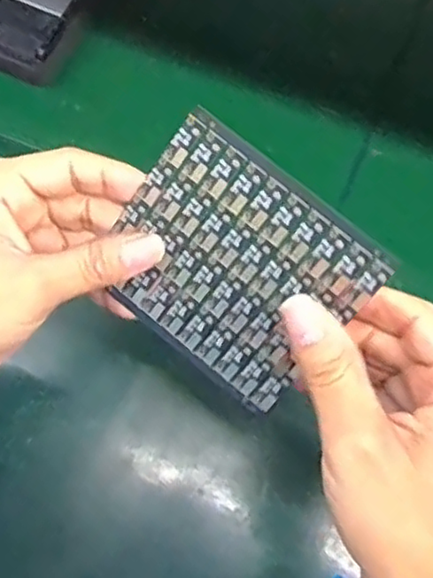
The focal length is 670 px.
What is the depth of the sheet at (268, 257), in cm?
27.8
